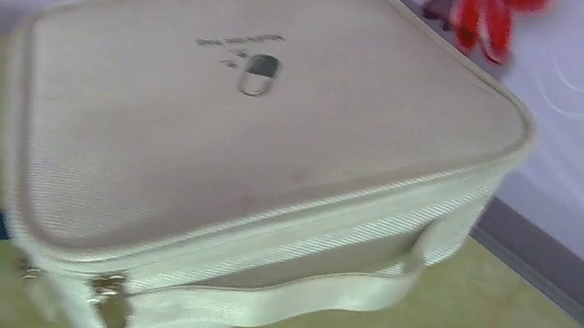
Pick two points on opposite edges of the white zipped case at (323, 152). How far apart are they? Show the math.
True span: about 24.8 cm
Endpoints: (2, 189), (533, 129)
Span in pixels = sqrt((533 - 2)^2 + (189 - 129)^2) = 534 px
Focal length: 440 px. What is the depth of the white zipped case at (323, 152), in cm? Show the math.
Distance from the camera = focal length * true span / span in pixels = 440 * 24.8 / 534 = 20.4 cm
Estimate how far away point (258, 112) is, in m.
0.219
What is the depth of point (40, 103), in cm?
21.4
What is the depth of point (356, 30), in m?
0.279
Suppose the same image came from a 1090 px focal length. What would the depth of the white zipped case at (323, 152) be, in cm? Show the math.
Distance from the camera = focal length * true span / span in pixels = 1090 * 24.8 / 534 = 50.6 cm
